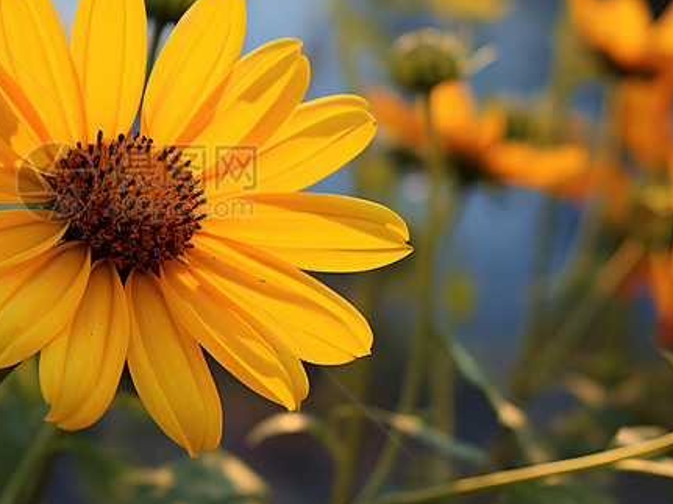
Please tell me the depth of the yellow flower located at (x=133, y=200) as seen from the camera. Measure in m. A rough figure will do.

Roughly 0.17 m.

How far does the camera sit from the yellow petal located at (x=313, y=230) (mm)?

Roughly 171 mm.

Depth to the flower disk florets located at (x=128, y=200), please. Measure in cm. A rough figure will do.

Roughly 17 cm.

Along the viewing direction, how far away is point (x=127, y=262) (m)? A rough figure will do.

Roughly 0.17 m.

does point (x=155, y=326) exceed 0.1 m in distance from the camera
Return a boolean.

True

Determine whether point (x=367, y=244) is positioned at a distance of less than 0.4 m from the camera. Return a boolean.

True

